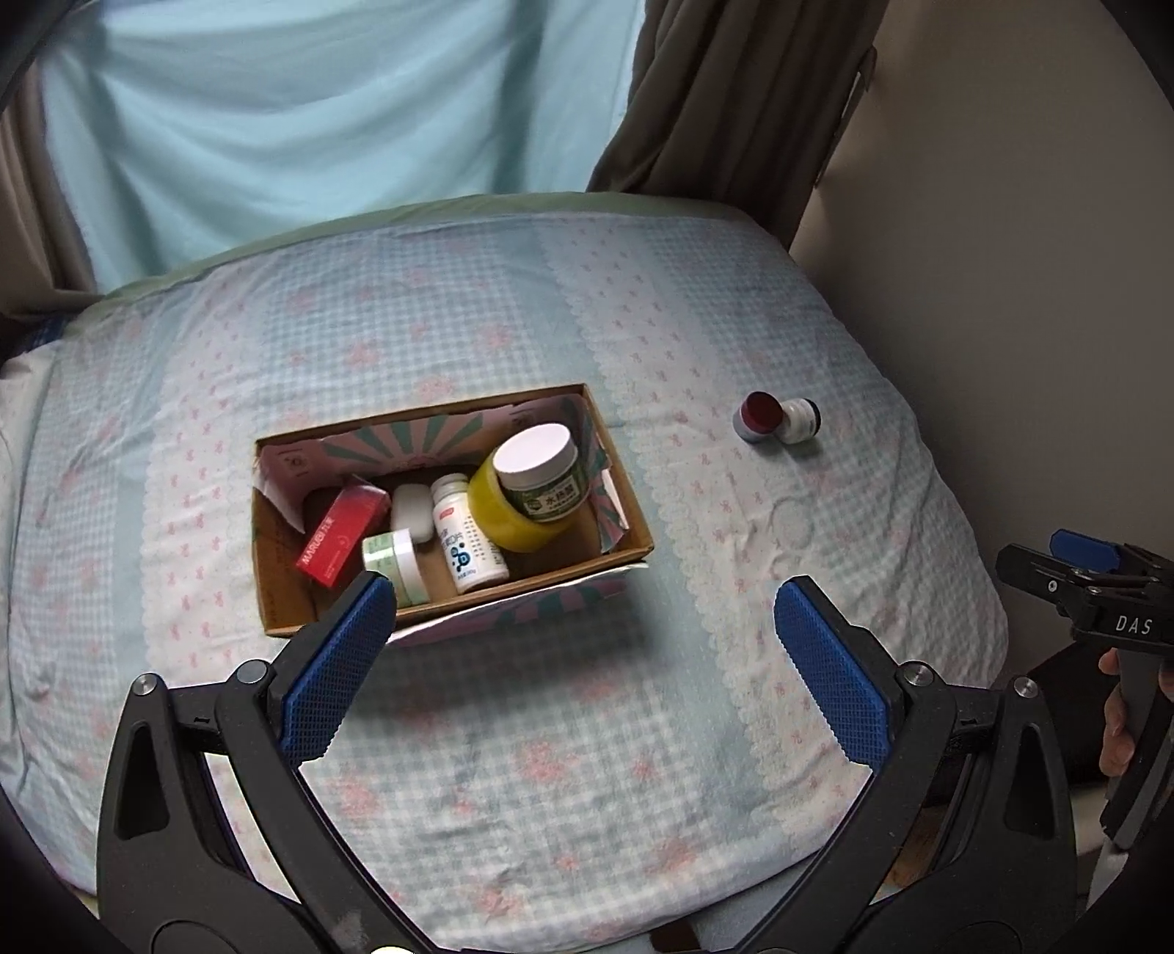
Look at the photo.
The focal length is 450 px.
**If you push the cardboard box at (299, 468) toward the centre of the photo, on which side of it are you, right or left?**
left

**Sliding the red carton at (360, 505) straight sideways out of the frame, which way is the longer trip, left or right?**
right

